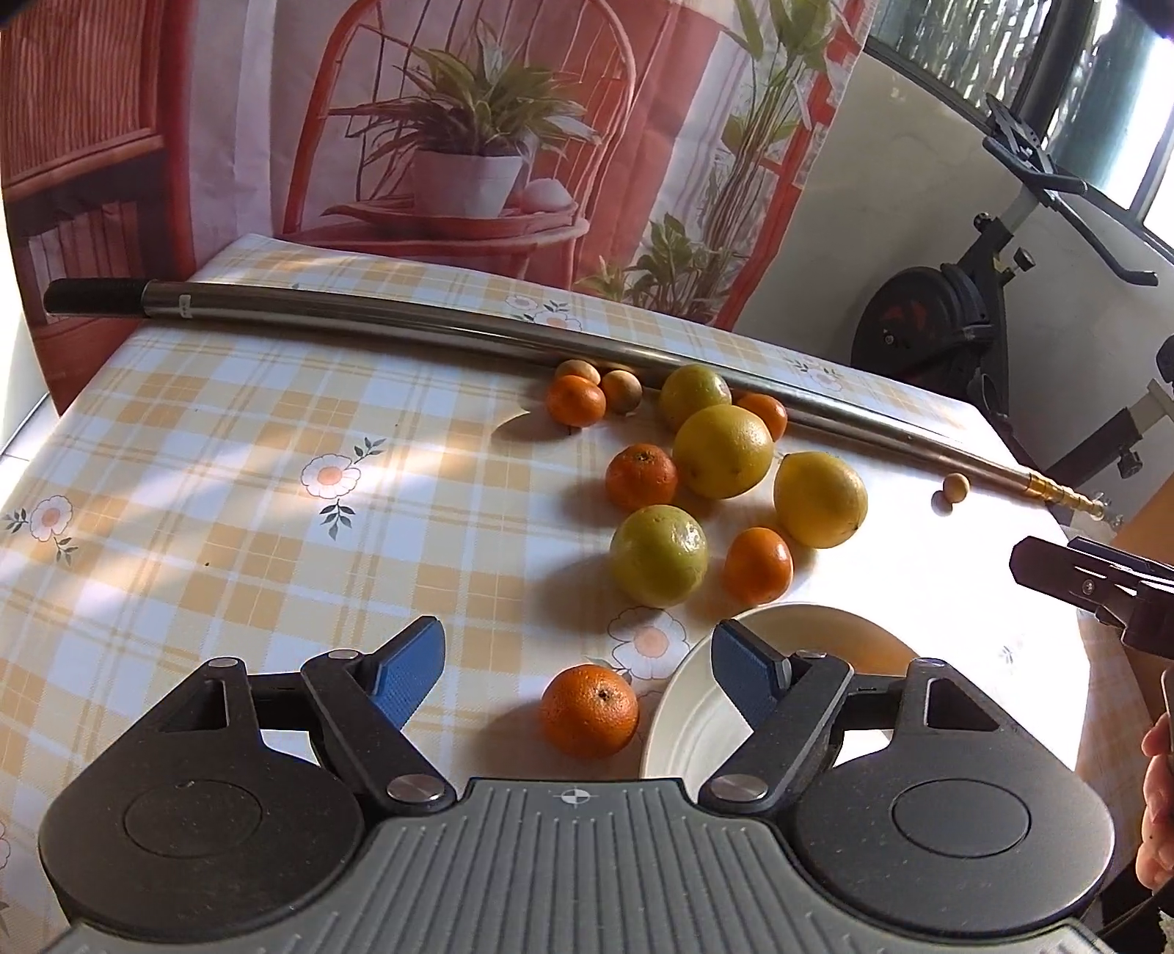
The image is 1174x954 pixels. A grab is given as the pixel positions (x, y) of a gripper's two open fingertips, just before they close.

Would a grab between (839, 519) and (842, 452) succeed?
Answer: No

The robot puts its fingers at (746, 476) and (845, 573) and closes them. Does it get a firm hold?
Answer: No

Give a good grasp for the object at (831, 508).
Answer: [[762, 463], [861, 548]]

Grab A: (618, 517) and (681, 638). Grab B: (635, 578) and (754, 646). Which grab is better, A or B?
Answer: A

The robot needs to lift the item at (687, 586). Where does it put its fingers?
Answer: [[589, 537], [707, 610]]

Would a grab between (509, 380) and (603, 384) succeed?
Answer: No

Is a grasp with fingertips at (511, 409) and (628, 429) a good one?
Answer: Yes

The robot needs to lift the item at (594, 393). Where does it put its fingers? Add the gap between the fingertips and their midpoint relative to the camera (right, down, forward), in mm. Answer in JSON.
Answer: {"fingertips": [[522, 411], [616, 415]], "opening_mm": 60, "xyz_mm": [-3, -50, 332]}

